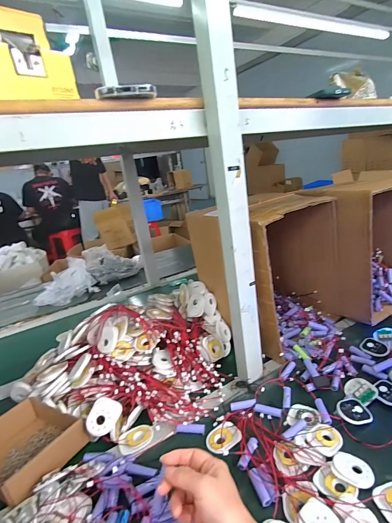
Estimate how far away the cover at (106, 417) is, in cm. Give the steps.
Edge pixels: (111, 399), (93, 437)
Real size: about 7.6 cm
Size in the image = sqrt((111 - 93)^2 + (437 - 399)^2) = 42 px
Focal length: about 300 px
Depth = focal length * real size / size in the image = 300 * 7.6 / 42 = 54.3 cm
